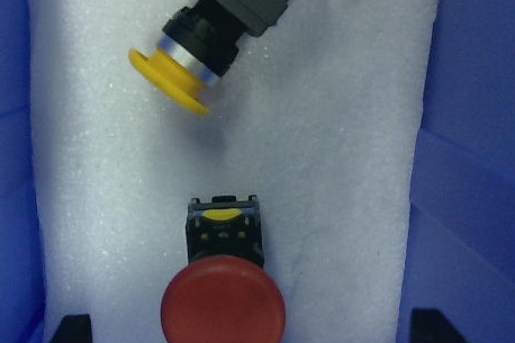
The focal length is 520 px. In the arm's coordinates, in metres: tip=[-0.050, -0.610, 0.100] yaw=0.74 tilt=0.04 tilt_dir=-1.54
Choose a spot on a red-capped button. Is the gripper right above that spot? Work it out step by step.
Red-capped button: at (223, 321)
Spot straight below the gripper: (247, 326)
Gap right in the picture ≈ -0.007 m
Gap up in the picture ≈ 0.004 m
Picture right, in the arm's axes = (cos(yaw), sin(yaw)) = (cos(0.74), sin(0.74)) = (0.738, 0.674)
Picture up, in the arm's axes = (-sin(yaw), cos(yaw)) = (-0.674, 0.738)
Move = gap right * picture right + gap up * picture up = -0.007 * (0.738, 0.674) + 0.004 * (-0.674, 0.738) = (-0.008, -0.002) m
Goal = tip + move = (-0.050, -0.610) + (-0.008, -0.002) = (-0.058, -0.612) m
Distance to move = sqrt((-0.008)^2 + (-0.002)^2) = 0.008 m
Lined up (within 0.02 m)? 0.008 < 0.02, so yes
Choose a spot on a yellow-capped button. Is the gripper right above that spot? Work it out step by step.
Yellow-capped button: at (225, 36)
Spot straight below the gripper: (247, 326)
Gap right in the picture ≈ -0.005 m
Gap up in the picture ≈ 0.090 m
Picture right, in the arm's axes = (cos(yaw), sin(yaw)) = (cos(0.74), sin(0.74)) = (0.738, 0.674)
Picture up, in the arm's axes = (-sin(yaw), cos(yaw)) = (-0.674, 0.738)
Move = gap right * picture right + gap up * picture up = -0.005 * (0.738, 0.674) + 0.090 * (-0.674, 0.738) = (-0.064, 0.063) m
Goal = tip + move = (-0.050, -0.610) + (-0.064, 0.063) = (-0.114, -0.547) m
Distance to move = sqrt((-0.064)^2 + 0.063^2) = 0.090 m
Lined up (within 0.02 m)? 0.090 >= 0.02, so no
